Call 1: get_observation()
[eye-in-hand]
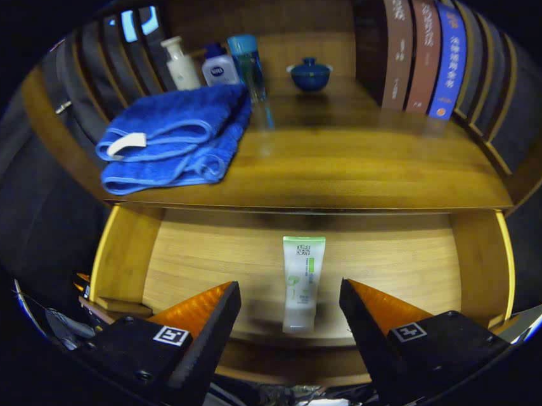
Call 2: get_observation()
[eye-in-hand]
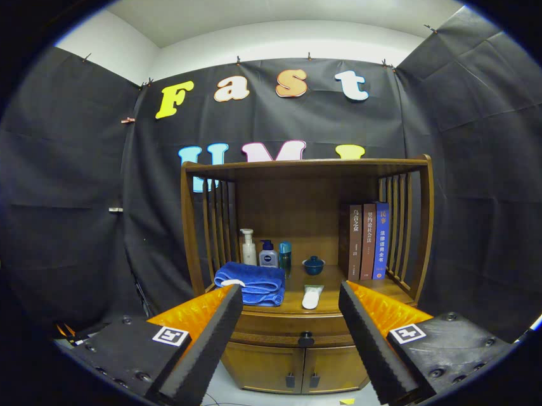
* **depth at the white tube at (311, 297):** 0.46 m.
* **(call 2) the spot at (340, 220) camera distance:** 0.70 m.
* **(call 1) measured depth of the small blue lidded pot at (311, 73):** 0.25 m.
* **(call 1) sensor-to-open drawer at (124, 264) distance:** 0.24 m.
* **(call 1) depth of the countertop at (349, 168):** 0.19 m.
